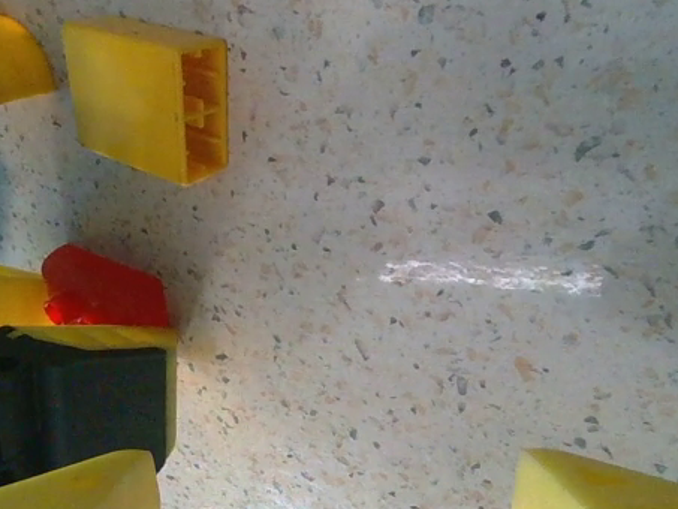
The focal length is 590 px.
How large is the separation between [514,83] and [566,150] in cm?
1.5

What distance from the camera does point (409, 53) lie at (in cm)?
11.1

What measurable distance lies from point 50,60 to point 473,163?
0.423 feet

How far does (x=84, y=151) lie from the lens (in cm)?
17.7

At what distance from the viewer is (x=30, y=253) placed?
222 millimetres

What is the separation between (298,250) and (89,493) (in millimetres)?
83

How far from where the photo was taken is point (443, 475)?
0.152m

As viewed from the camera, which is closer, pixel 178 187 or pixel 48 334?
pixel 48 334

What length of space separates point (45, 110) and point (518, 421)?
6.38 inches

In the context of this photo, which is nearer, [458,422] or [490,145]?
[490,145]

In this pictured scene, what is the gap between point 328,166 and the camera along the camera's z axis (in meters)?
0.131

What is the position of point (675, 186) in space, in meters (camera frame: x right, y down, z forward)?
(0.055, -0.011, 0.096)

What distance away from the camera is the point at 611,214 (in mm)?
103

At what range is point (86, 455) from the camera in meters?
0.137

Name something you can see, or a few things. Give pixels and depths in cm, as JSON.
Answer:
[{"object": "yellow lego", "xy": [151, 98], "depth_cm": 13.0}, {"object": "red lego", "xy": [107, 288], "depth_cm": 18.0}]

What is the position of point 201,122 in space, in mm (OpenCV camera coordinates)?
(-32, -31, 136)

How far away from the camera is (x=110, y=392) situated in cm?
13.9

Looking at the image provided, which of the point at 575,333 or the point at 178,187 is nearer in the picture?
the point at 575,333
